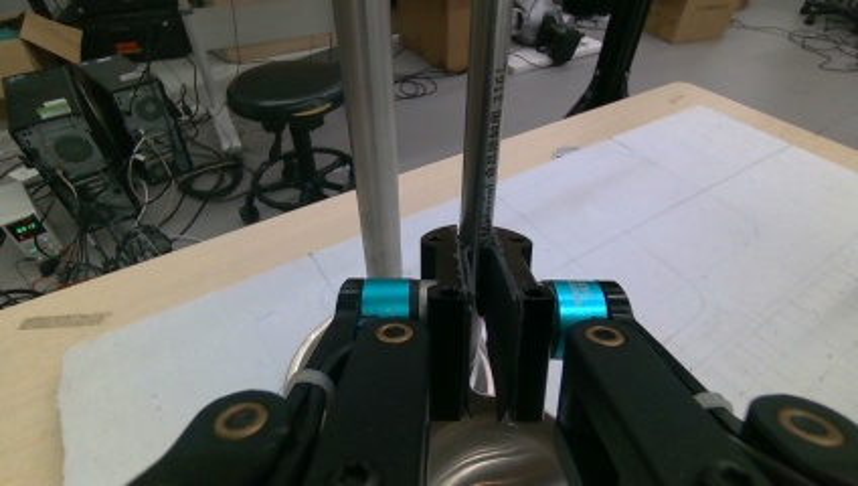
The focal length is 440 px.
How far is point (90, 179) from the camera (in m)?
1.252
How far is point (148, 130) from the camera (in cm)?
140.0
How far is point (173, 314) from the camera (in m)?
0.338
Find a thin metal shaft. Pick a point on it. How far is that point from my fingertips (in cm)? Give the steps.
Where the fingertips would meet: at (466, 272), depth ≈ 11.4 cm
Thin metal shaft: at (377, 73), depth ≈ 14.9 cm
Ahead = object depth - fingertip depth = 14.9 - 11.4 = 3.5 cm
Right of the fingertips ≈ -2.7 cm
Down from the fingertips ≈ -6.5 cm
Straight-line distance = √(ahead² + right² + down²) = √(3.5² + (-2.7)² + (-6.5)²) = 7.9 cm
